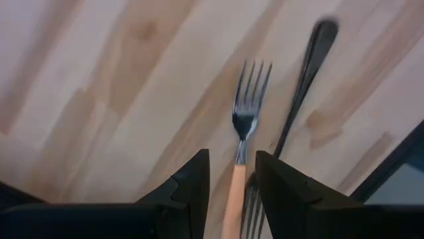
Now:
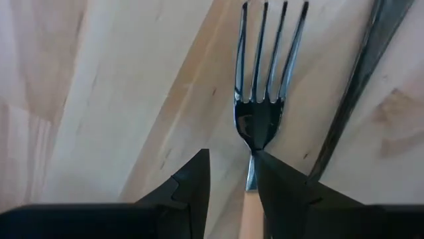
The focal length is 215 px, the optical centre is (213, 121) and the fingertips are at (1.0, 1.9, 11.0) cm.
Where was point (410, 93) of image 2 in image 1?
[322, 113]
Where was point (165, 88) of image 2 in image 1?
[195, 100]
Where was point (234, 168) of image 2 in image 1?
[229, 151]
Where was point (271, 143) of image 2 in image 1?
[251, 136]
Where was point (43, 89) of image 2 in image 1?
[122, 91]
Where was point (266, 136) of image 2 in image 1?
[249, 132]
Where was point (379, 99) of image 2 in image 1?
[308, 114]
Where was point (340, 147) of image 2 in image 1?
[288, 141]
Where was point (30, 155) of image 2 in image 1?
[96, 136]
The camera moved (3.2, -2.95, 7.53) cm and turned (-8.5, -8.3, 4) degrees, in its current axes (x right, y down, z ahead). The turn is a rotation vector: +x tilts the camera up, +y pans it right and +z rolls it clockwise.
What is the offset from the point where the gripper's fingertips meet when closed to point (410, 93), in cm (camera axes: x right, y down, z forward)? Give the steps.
In image 1: (322, 113)
Lens distortion: small
Without the rotation = (322, 113) rotated by (8.5, 8.3, -4) degrees = (365, 69)
Disparity in x = 365 − 410 = -45 px
Pixels from centre = 365 − 213 = 152 px
Depth = (focal length × move right − pixels from centre × move ahead) ÷ disparity = (215 × 3.2 − 152 × 7.53) ÷ (-45) = (688 − 1144.56) ÷ (-45) = -456.56 ÷ (-45) = 10.1 cm
Right of the camera = (x − centre x) × depth ÷ focal length = (410 − 213) × 10.1 ÷ 215 = 9.3 cm
Down from the camera = (y − centre y) × depth ÷ focal length = (93 − 121) × 10.1 ÷ 215 = -1.3 cm
Offset = (right, down, depth) − fingertips = (9.3, -1.3, 10.1) − (1.0, 1.9, 11.0) = (8.3, -3.2, -0.9) cm
Would the fingertips close on that exact spot? no
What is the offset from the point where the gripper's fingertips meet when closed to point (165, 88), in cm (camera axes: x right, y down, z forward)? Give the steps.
In image 1: (195, 100)
Lens distortion: small
Without the rotation = (195, 100) rotated by (8.5, 8.3, -4) degrees = (224, 67)
Disparity in x = 224 − 165 = 59 px
Pixels from centre = 224 − 213 = 11 px
Depth = (focal length × move right − pixels from centre × move ahead) ÷ disparity = (215 × 3.2 − 11 × 7.53) ÷ 59 = (688 − 82.83) ÷ 59 = 605.17 ÷ 59 = 10.3 cm
Right of the camera = (x − centre x) × depth ÷ focal length = (165 − 213) × 10.3 ÷ 215 = -2.3 cm
Down from the camera = (y − centre y) × depth ÷ focal length = (88 − 121) × 10.3 ÷ 215 = -1.6 cm
Offset = (right, down, depth) − fingertips = (-2.3, -1.6, 10.3) − (1.0, 1.9, 11.0) = (-3.3, -3.5, -0.7) cm
Would the fingertips close on that exact spot? no
